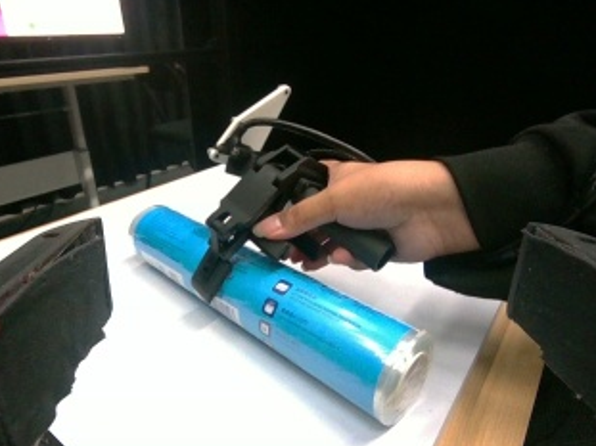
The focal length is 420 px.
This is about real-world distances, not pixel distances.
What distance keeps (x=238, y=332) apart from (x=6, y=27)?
1.97 meters

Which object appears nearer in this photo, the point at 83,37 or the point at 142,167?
the point at 83,37

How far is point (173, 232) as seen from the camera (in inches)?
15.00

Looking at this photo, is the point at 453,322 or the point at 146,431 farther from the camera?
the point at 453,322

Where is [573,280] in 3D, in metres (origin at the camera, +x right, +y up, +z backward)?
(0.049, -0.010, -0.076)

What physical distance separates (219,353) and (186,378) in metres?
0.03

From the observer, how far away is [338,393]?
0.864 feet

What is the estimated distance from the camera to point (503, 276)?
263 mm

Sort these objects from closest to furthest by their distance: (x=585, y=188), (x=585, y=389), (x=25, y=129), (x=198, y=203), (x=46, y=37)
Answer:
(x=585, y=389) < (x=585, y=188) < (x=198, y=203) < (x=46, y=37) < (x=25, y=129)

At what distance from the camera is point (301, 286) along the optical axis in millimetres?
292

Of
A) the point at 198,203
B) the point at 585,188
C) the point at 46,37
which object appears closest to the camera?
the point at 585,188

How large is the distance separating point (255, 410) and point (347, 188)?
0.512 ft

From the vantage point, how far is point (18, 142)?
6.575ft

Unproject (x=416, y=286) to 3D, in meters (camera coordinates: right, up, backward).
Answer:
(0.112, -0.060, -0.403)

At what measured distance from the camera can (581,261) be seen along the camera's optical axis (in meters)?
0.07

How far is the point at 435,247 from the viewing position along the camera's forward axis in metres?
0.27

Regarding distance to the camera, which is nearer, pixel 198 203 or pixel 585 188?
pixel 585 188

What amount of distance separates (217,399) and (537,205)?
230mm

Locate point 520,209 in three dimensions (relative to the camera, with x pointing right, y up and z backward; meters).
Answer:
(0.127, 0.008, -0.246)

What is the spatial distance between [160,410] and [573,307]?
0.840ft

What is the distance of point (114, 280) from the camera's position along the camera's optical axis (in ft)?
1.32

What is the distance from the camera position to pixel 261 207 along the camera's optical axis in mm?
293

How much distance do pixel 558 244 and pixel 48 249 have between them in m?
0.10
